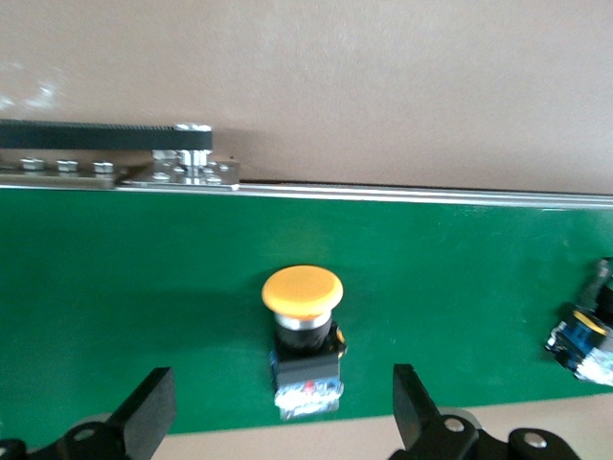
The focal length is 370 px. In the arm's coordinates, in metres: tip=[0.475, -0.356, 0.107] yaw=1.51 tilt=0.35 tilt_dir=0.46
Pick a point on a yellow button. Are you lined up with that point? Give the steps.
Yellow button: at (301, 291)
Going straight down, the gripper lands at: (279, 339)
Offset right in the picture ≈ 0.012 m
Offset up in the picture ≈ 0.026 m
Picture right, in the arm's axes = (cos(yaw), sin(yaw)) = (cos(1.51), sin(1.51)) = (0.061, 0.998)
Picture up, in the arm's axes = (-sin(yaw), cos(yaw)) = (-0.998, 0.061)
Move = offset right × picture right + offset up × picture up = 0.012 × (0.061, 0.998) + 0.026 × (-0.998, 0.061) = (-0.025, 0.014) m
Target = tip + move = (0.475, -0.356) + (-0.025, 0.014) = (0.450, -0.342) m
Length of the move = √((-0.025)² + 0.014²) = 0.029 m
Lined up (within 0.02 m)? 0.029 ≥ 0.02, so no
